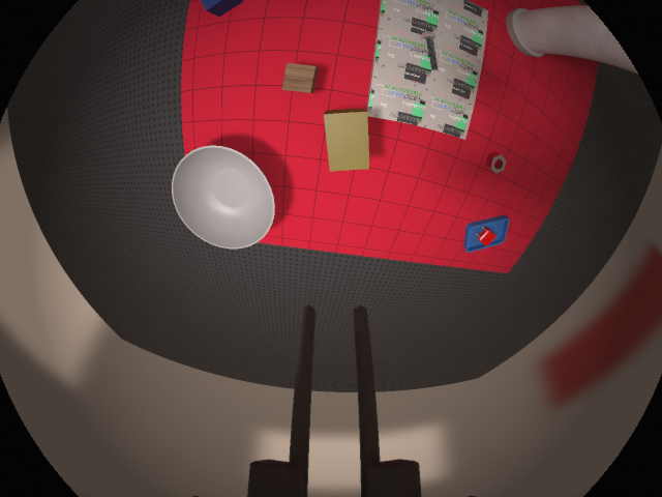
Calculate the distance from the nut at 499,163 to the block at 347,139. A rough figure will do. Don't use digits.
twenty-eight centimetres
Please report the distance between the lens and the book at 411,68. A rough figure will do. Don't use digits.
twenty-one centimetres
Camera-to-bolt at 430,49 range? A rough figure will do. Don't use digits.
eighteen centimetres
The plug at 486,236 and the block at 347,139: which one is nearer to the camera?
the block
For this image, determine the depth of pixel 283,68. A rough figure will do. Don't use digits.
twenty-two centimetres
